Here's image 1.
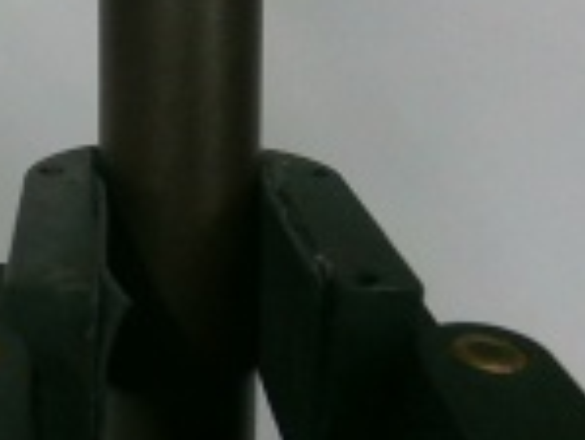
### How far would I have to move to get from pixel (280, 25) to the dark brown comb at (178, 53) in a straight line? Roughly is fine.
6in.

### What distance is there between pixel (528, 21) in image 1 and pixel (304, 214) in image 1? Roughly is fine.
8in.

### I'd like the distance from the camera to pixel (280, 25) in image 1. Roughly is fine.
9in.

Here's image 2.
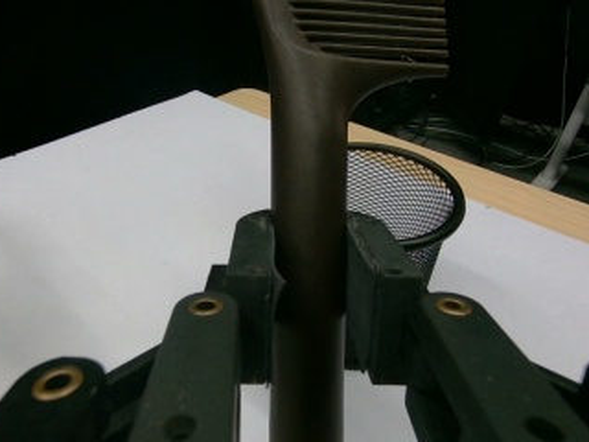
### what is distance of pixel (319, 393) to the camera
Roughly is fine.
3in.

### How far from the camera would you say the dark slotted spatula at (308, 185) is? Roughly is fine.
3in.

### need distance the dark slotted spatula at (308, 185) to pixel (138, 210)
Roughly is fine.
11in.

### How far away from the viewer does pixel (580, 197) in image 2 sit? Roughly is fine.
59in.

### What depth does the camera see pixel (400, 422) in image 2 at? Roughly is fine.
8in.

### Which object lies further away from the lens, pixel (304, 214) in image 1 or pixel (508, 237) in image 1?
Pixel (508, 237) in image 1.

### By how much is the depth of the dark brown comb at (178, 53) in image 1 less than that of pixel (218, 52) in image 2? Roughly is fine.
42in.

